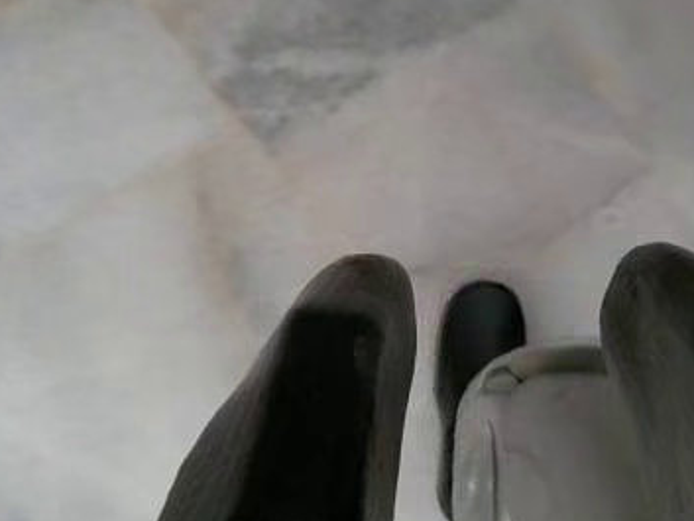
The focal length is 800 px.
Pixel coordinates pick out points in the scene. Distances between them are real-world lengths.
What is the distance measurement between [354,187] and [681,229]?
0.920ft

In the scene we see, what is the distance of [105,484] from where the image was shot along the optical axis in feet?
2.362

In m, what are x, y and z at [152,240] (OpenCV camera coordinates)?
(-0.166, -0.017, 0.720)

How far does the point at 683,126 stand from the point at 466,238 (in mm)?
209

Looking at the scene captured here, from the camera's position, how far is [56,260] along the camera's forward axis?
0.734 meters

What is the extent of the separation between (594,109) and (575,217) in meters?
0.095

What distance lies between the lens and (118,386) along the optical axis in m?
0.721

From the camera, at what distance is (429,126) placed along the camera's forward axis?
0.682 meters

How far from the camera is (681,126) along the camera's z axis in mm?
649

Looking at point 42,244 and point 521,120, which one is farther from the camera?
point 42,244

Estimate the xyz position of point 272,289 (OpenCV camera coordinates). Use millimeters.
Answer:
(-62, 25, 701)

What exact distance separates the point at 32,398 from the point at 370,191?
1.119 ft

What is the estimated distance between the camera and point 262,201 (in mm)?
704

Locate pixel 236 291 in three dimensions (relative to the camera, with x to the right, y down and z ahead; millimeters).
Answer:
(-92, 27, 706)

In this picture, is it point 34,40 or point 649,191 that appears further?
point 34,40

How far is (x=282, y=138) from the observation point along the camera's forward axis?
0.703 m

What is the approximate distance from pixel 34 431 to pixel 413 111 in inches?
16.79

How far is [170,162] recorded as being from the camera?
71.9 centimetres

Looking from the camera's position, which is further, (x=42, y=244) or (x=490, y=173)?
(x=42, y=244)

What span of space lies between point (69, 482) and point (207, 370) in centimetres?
15.1

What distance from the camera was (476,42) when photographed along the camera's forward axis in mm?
677
